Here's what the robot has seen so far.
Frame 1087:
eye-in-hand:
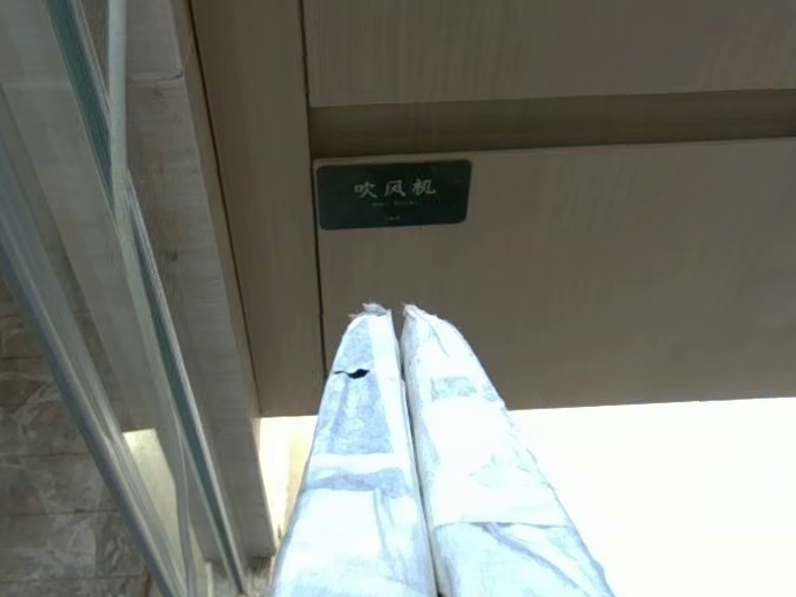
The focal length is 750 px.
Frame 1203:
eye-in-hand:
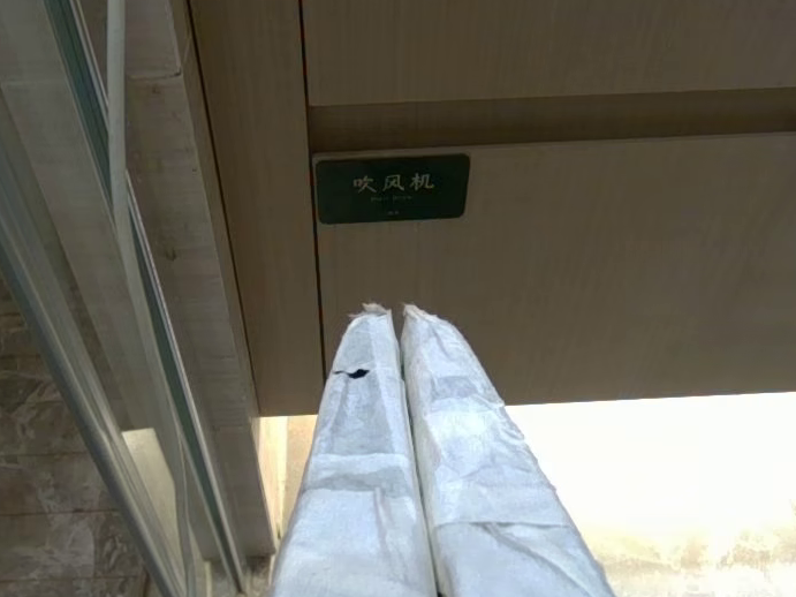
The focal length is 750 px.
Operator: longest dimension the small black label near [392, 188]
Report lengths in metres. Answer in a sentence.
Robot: Based on the photo, the length of the small black label near [392, 188] is estimated at 0.101 meters.
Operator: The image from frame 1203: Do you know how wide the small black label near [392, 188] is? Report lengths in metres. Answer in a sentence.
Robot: A gripper closing on the small black label near [392, 188] needs an opening of about 0.044 meters.
